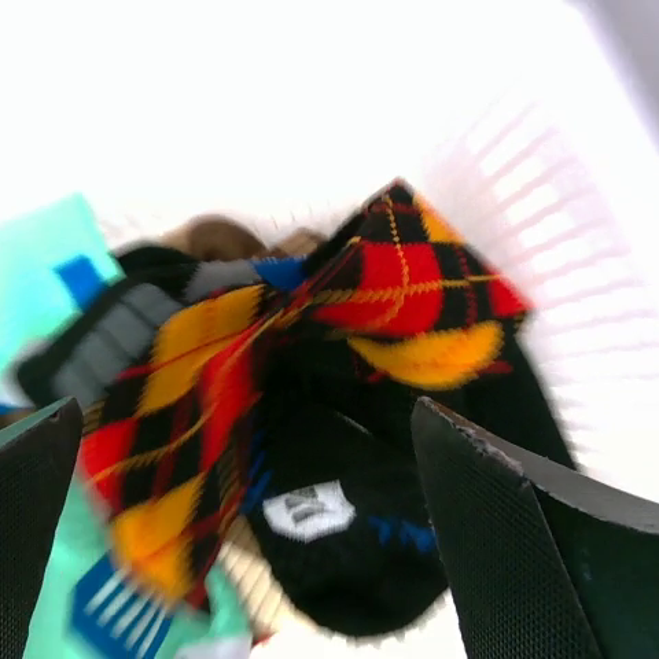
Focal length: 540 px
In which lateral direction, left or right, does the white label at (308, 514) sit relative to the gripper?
Right.
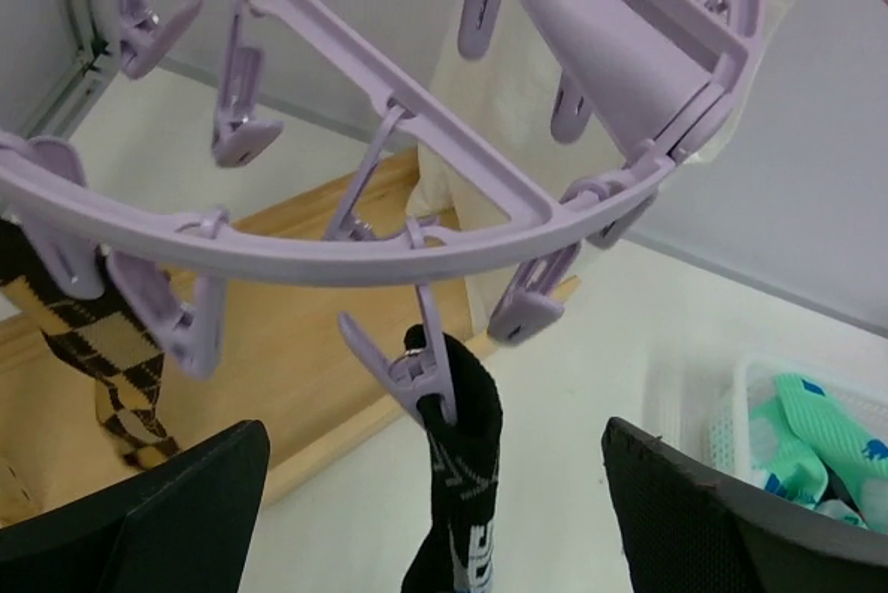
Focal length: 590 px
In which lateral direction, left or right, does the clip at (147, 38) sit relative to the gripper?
Left.
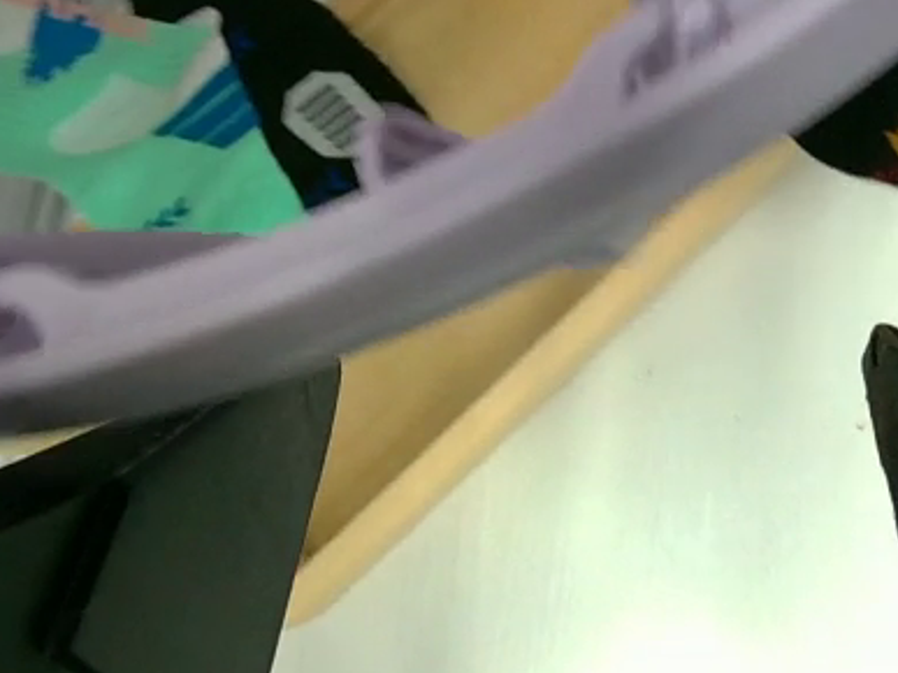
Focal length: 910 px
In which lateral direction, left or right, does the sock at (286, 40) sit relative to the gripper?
Left.
